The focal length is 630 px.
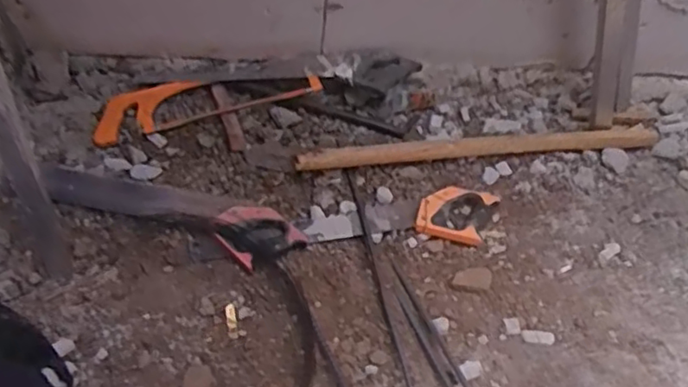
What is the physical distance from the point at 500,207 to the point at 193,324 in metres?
0.59

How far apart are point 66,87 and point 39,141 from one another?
128 mm

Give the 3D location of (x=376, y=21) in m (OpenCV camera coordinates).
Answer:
(0.063, -0.336, 1.227)

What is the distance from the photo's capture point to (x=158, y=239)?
3.489ft

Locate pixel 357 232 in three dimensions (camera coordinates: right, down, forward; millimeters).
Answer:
(24, 69, 1109)

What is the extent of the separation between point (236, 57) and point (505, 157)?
1.890ft

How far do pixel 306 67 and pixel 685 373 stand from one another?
2.798 feet

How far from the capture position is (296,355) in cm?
97.1

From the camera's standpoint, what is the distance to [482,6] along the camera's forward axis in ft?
4.02

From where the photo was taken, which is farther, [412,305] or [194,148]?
[194,148]

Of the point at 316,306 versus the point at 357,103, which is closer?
the point at 316,306

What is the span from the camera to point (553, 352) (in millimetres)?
998

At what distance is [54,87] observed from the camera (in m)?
1.21

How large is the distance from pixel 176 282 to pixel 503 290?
542 millimetres

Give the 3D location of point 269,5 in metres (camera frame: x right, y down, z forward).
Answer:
(-0.142, -0.357, 1.198)

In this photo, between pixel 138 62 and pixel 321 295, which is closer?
pixel 321 295

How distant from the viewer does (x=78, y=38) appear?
4.011 feet

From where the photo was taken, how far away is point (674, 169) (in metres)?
1.29

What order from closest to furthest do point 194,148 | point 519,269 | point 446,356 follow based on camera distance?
1. point 446,356
2. point 519,269
3. point 194,148

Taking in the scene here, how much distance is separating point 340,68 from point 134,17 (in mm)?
406

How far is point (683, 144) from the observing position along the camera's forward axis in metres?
1.34

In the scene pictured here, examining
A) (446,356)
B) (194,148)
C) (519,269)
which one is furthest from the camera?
(194,148)

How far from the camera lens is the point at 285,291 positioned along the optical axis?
3.366 feet
